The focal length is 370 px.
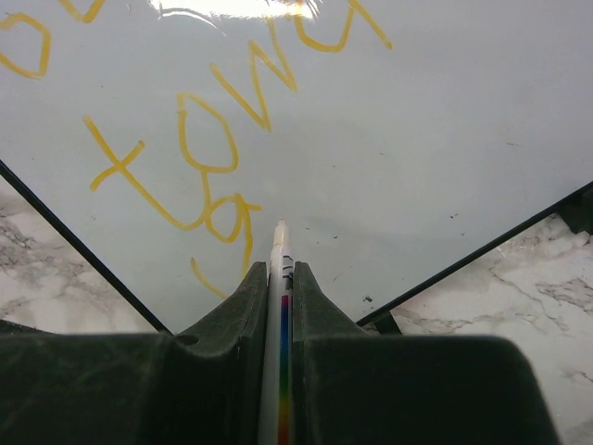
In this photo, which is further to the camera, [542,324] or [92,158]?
[542,324]

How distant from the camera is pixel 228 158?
0.657 ft

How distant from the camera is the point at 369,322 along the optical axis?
0.817 ft

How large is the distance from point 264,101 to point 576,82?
17.8 centimetres

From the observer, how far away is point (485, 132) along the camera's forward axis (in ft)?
0.689

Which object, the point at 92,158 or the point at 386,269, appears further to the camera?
the point at 386,269

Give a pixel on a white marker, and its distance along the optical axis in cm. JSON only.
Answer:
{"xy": [279, 243], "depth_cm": 16.6}

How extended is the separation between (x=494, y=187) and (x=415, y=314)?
4.06 inches

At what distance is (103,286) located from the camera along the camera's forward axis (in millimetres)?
323

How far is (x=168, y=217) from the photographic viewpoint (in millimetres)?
208

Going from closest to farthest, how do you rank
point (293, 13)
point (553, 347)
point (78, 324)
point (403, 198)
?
1. point (293, 13)
2. point (403, 198)
3. point (553, 347)
4. point (78, 324)

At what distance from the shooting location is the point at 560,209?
24.4 centimetres

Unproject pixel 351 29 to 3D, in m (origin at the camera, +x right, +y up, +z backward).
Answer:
(0.027, 0.099, -0.183)

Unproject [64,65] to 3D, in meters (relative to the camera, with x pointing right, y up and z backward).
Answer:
(-0.115, 0.078, -0.176)

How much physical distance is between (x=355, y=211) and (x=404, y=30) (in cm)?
10.1

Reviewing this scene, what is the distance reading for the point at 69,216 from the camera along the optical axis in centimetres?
20.2

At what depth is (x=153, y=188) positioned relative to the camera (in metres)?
0.201

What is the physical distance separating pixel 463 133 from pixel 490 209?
0.053 meters
